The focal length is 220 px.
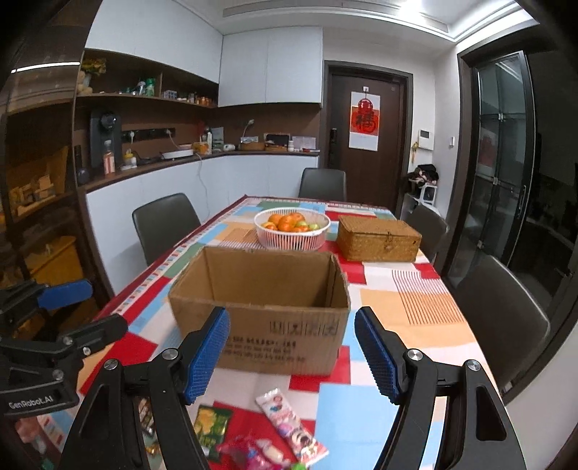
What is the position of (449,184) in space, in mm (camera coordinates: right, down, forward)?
(1462, -604, 1631)

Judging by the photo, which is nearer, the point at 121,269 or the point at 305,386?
the point at 305,386

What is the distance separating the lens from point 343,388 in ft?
0.97

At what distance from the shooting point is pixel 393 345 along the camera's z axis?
0.08 metres

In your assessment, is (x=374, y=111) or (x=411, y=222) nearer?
(x=411, y=222)

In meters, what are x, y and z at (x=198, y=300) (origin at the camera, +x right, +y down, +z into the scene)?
(-0.115, 0.063, 0.254)

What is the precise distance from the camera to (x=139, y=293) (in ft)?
1.52

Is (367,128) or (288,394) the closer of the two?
(288,394)

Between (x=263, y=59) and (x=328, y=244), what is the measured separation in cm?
199.6

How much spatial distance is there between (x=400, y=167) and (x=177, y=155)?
7.225ft

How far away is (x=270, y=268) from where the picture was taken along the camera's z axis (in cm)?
39.1

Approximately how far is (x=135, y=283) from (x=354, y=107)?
2547 mm

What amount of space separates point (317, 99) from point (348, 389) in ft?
6.92

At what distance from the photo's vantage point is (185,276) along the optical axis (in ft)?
1.01

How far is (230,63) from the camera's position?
5.177 ft

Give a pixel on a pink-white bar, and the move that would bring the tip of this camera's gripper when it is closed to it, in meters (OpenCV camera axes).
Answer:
(289, 426), offset (-0.005, 0.201, 0.100)

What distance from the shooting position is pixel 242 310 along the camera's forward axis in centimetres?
25.1

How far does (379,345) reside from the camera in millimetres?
82
